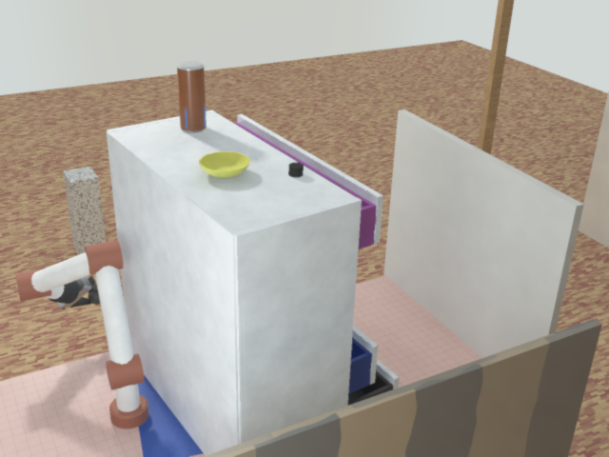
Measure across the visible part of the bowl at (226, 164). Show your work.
Physical span ~ 8.6 cm
Edge pixels: (200, 164), (248, 164)
Span in pixels = 248 - 200 = 48 px
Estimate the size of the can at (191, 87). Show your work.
Physical span ~ 14.0 cm
Edge pixels: (190, 61), (193, 132)
Span in pixels = sqrt((193 - 190)**2 + (132 - 61)**2) = 71 px
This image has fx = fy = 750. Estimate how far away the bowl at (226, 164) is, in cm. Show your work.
Depth = focal length * physical span / span in pixels = 750 * 8.6 / 48 = 134.4 cm
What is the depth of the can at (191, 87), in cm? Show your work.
Depth = focal length * physical span / span in pixels = 750 * 14.0 / 71 = 147.9 cm
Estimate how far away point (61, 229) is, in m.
3.776
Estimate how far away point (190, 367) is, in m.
1.437
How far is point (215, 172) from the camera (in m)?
1.292
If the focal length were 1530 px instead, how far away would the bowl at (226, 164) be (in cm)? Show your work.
Depth = focal length * physical span / span in pixels = 1530 * 8.6 / 48 = 274.1 cm
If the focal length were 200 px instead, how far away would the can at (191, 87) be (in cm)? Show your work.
Depth = focal length * physical span / span in pixels = 200 * 14.0 / 71 = 39.4 cm
